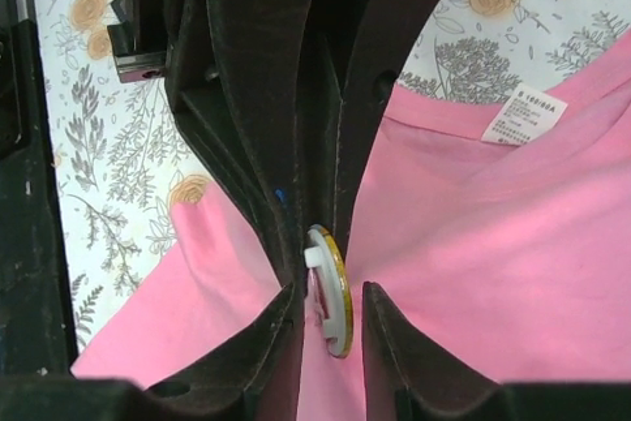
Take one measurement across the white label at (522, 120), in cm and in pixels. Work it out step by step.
Actual size ≈ 2.7 cm
Endpoints: (503, 107), (541, 134)
Apparent size = √((541 - 503)² + (134 - 107)²) = 47 px
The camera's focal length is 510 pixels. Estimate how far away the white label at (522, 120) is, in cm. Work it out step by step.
Distance = focal length × actual size / apparent size = 510 × 2.7 / 47 = 29.3 cm
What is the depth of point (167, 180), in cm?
36.8
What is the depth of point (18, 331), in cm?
38.4
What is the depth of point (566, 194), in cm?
27.2
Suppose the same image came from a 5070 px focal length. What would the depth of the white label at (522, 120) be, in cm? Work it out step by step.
Distance = focal length × actual size / apparent size = 5070 × 2.7 / 47 = 291.3 cm
